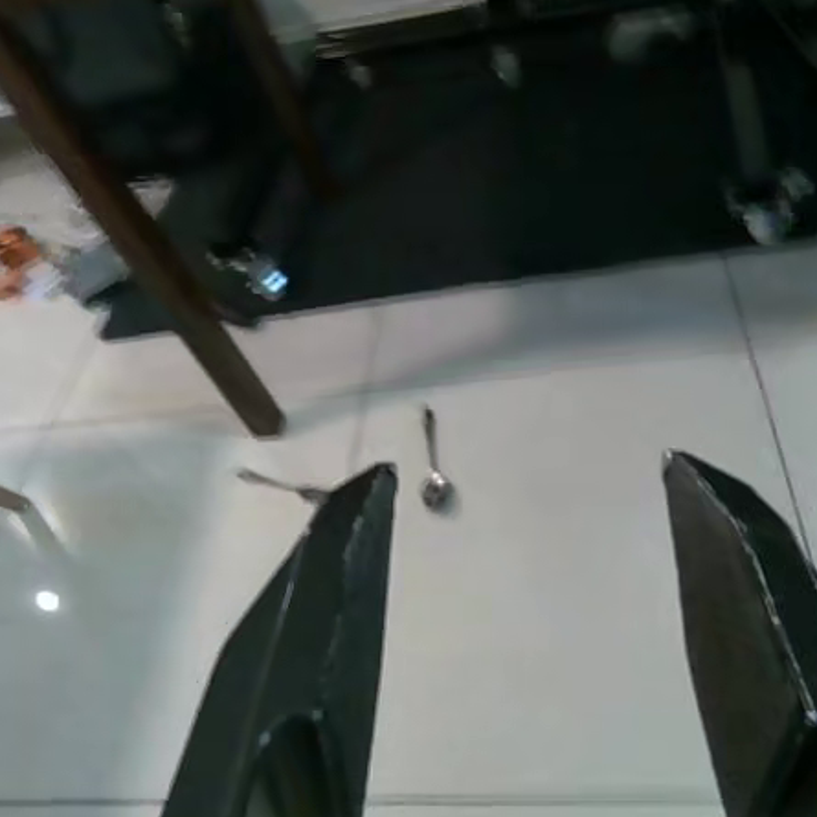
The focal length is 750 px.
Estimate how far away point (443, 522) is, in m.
0.893
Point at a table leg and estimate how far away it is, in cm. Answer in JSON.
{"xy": [4, 54], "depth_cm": 62.9}
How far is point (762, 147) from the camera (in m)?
1.006
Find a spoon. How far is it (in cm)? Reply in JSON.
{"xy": [436, 489], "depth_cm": 91.5}
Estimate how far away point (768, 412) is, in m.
0.896
